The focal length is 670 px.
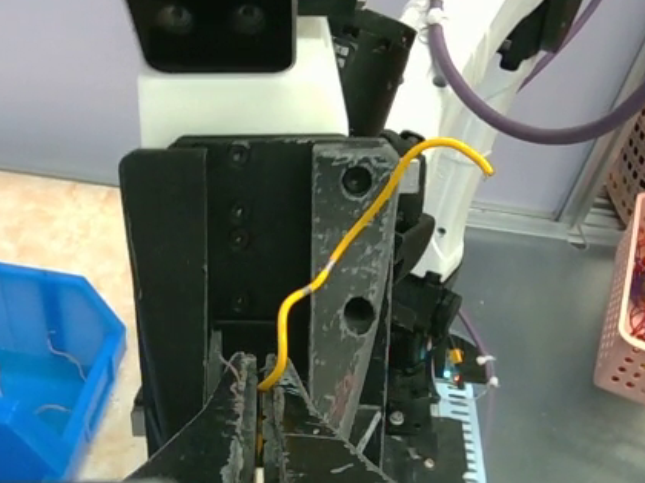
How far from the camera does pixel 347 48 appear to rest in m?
0.244

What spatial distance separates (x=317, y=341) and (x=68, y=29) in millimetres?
790

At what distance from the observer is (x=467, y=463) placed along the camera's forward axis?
24.33 inches

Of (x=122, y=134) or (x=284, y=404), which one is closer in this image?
(x=284, y=404)

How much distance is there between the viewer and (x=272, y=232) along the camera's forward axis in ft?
0.595

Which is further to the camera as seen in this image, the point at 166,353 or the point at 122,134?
the point at 122,134

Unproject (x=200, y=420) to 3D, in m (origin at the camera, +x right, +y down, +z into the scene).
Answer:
(-0.019, 0.027, 0.099)

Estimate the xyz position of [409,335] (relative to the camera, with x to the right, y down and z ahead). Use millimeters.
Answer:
(80, 88, 630)

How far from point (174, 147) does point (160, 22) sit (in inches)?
1.22

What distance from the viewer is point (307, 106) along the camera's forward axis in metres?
0.186

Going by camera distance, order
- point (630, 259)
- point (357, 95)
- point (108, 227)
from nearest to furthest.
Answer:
1. point (357, 95)
2. point (630, 259)
3. point (108, 227)

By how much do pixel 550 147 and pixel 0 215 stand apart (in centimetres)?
70.4

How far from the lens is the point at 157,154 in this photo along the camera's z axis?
0.540 feet

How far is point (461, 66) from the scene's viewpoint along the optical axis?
372 mm

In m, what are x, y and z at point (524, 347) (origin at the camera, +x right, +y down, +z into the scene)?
(0.222, 0.118, 0.754)

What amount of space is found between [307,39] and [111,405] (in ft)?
1.682

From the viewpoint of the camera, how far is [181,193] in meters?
0.165

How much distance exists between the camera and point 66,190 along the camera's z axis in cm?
85.3

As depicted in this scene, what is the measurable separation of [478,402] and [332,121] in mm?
552

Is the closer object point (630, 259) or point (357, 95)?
point (357, 95)

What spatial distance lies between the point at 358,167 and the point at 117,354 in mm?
490

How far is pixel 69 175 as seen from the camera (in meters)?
0.915

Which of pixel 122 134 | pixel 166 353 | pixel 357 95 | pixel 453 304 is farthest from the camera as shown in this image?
pixel 122 134
